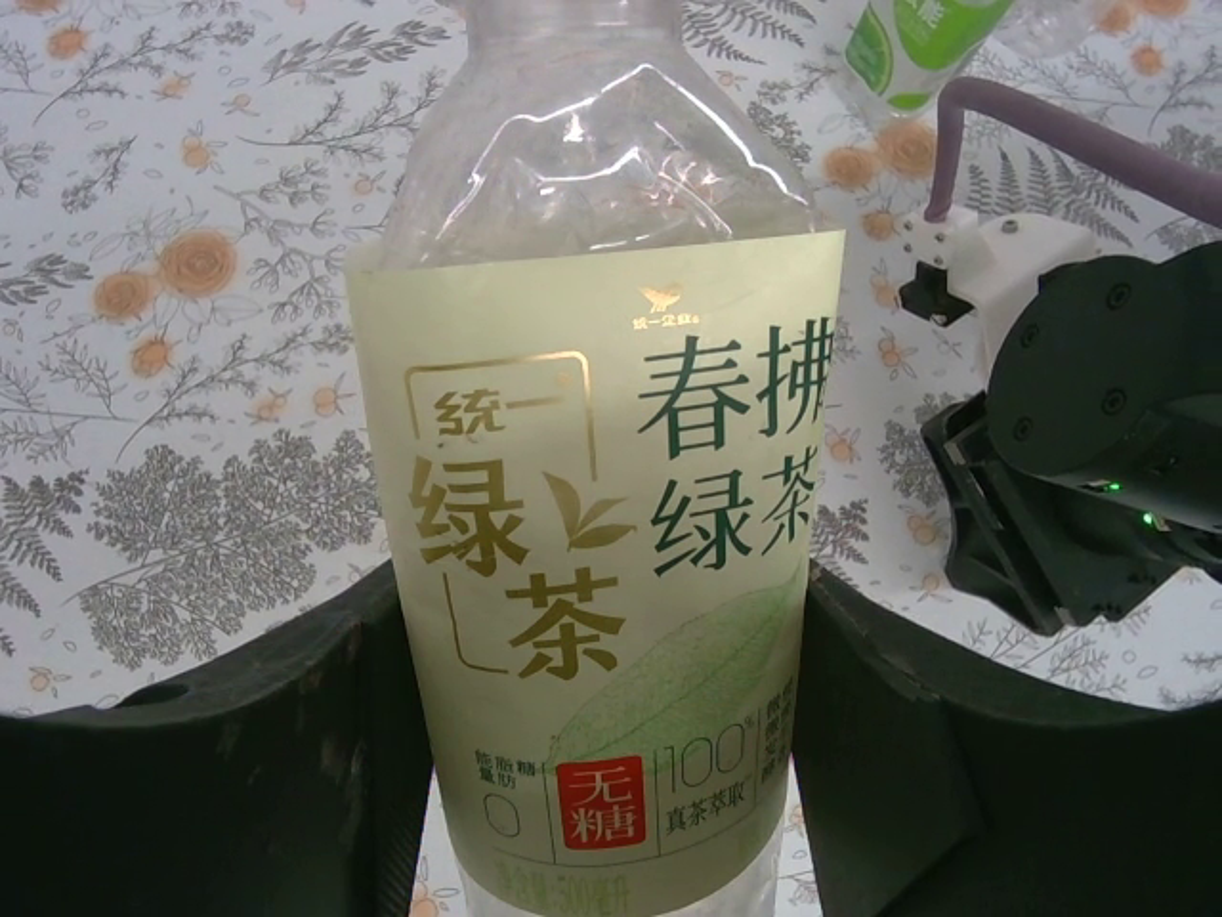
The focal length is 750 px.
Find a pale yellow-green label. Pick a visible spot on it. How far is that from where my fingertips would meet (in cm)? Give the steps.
Where the fingertips would meet: at (610, 554), depth ≈ 14.9 cm
Pale yellow-green label: at (596, 425), depth ≈ 8.4 cm
Forward = object depth - fingertip depth = 8.4 - 14.9 = -6.5 cm
Right of the fingertips ≈ -0.2 cm
Down from the fingertips ≈ -2.3 cm
Straight-line distance = sqrt(forward^2 + right^2 + down^2) = sqrt((-6.5)^2 + (-0.2)^2 + (-2.3)^2) = 6.9 cm
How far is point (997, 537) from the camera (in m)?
0.29
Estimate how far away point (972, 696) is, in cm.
7.2
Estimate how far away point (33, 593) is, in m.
0.35
